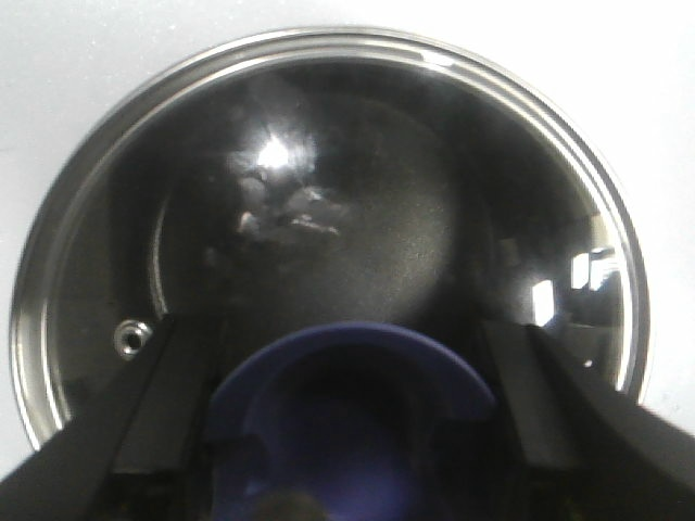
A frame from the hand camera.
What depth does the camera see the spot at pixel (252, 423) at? 9.7 cm
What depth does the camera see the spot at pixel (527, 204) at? 21.1 cm
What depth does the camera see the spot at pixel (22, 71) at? 20.9 cm
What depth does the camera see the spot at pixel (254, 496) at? 9.7 cm
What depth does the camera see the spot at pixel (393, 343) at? 9.7 cm
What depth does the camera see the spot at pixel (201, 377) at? 9.2 cm
